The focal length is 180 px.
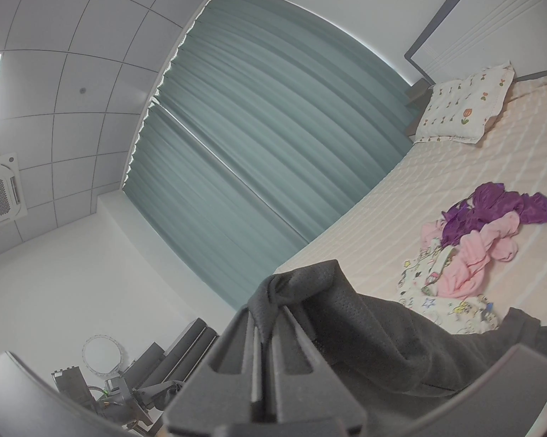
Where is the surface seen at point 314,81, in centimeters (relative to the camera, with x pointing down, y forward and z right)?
(-116.7, 133.6, 37.7)

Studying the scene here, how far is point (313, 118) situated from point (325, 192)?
67.1cm

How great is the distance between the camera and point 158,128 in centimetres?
189.9

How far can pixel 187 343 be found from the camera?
1.852 meters

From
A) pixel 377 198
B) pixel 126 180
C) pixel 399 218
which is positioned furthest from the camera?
pixel 126 180

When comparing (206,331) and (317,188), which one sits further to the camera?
(206,331)

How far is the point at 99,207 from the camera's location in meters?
2.155

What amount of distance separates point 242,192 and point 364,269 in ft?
4.857

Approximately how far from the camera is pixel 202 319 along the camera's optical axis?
219.0cm

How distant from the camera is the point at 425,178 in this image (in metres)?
0.705

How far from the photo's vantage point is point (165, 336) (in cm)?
195.9

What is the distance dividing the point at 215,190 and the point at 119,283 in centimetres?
191.0

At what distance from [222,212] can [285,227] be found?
74.8cm

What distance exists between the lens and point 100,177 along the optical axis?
1930 mm

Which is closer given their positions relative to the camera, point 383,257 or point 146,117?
point 383,257

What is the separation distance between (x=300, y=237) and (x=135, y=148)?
2585 mm

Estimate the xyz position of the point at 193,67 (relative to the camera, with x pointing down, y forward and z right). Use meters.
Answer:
(-1.654, 1.515, -0.851)

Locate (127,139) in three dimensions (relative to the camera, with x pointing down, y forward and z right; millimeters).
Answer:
(-1077, 1925, -1994)

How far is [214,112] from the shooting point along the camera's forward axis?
1654 mm

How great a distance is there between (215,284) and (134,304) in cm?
118.4

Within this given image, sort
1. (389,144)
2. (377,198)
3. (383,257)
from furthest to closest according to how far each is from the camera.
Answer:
(389,144), (377,198), (383,257)

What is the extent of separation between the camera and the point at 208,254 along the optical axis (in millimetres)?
2355

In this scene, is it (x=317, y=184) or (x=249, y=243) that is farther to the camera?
(x=249, y=243)
